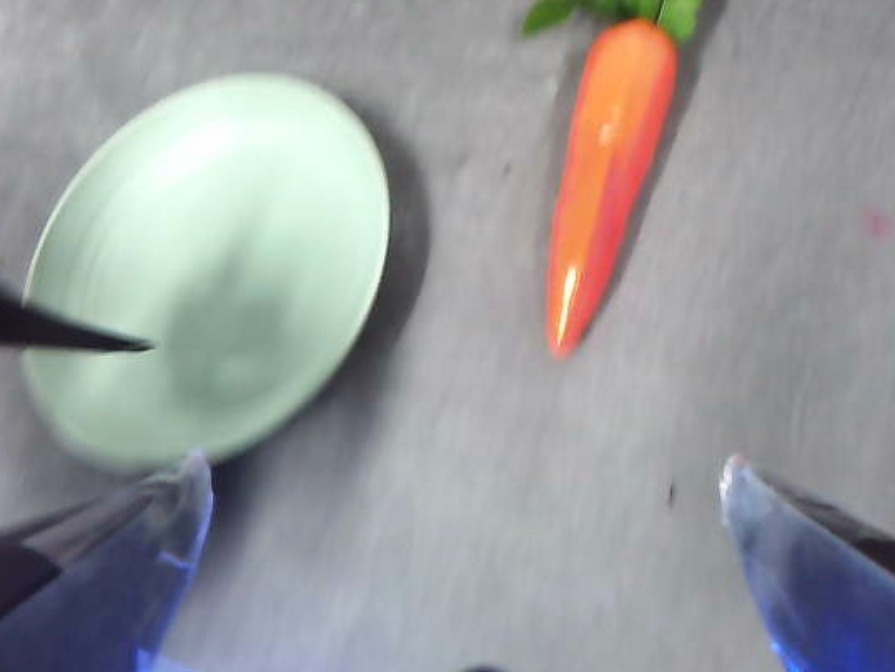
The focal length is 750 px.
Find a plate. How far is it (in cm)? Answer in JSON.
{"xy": [210, 252], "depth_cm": 39.0}
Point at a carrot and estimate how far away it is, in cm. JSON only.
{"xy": [606, 153], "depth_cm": 30.8}
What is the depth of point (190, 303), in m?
0.382
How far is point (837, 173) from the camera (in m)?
0.310
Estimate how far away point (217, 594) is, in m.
0.324
